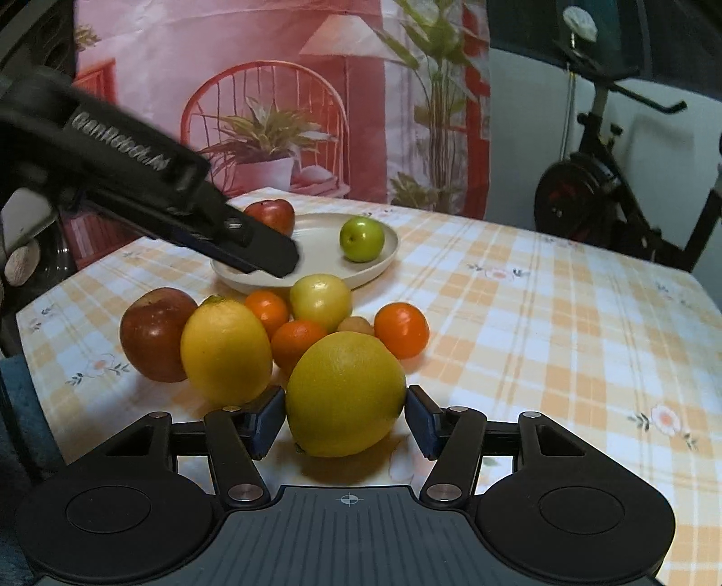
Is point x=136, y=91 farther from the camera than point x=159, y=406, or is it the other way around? Point x=136, y=91
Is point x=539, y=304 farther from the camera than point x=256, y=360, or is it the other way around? Point x=539, y=304
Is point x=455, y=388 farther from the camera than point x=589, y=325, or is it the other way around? Point x=589, y=325
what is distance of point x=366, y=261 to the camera Roughly 33.6 centimeters
